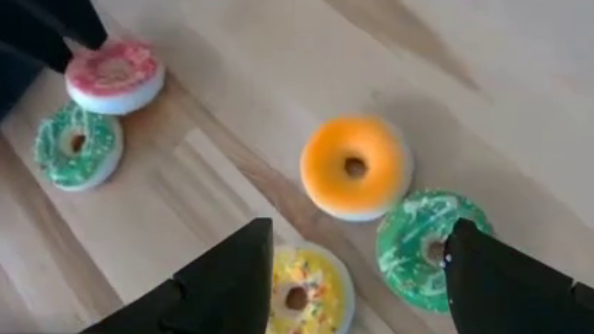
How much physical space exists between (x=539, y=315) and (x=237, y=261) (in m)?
0.048

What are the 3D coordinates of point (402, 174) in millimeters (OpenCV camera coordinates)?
(45, 3, 198)

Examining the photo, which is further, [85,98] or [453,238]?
[85,98]

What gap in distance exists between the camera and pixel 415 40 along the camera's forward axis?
8.94 inches

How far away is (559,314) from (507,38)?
18.1 centimetres

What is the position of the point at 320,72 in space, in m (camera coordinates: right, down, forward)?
(0.012, -0.048, 0.239)

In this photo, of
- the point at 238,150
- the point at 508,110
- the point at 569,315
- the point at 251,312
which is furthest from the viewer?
the point at 238,150

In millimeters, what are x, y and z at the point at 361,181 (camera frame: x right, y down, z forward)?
(28, 6, 203)

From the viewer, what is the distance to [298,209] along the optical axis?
225 mm

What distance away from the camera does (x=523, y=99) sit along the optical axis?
204 millimetres

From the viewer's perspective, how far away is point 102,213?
0.849 ft

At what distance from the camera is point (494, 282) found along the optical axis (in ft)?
0.260

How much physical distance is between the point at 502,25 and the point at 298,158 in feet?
0.378

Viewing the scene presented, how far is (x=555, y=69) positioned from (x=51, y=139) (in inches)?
9.97

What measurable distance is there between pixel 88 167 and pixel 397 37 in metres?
0.171

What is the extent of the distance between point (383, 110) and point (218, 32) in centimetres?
10.5

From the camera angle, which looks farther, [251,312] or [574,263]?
[574,263]

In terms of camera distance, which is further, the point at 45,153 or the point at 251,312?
the point at 45,153

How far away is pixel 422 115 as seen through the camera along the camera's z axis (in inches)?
8.54

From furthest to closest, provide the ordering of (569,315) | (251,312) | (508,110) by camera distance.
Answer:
1. (508,110)
2. (251,312)
3. (569,315)

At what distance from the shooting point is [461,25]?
0.726 feet

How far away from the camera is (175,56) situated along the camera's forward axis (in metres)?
0.269

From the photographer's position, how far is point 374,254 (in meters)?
0.209
